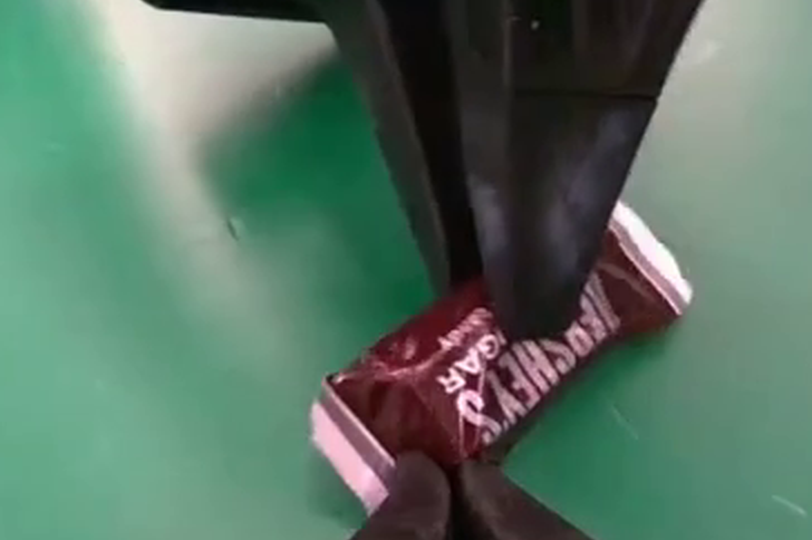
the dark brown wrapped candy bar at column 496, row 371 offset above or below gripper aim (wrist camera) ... up by 1.9 centimetres
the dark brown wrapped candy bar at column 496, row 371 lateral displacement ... right by 0.6 centimetres
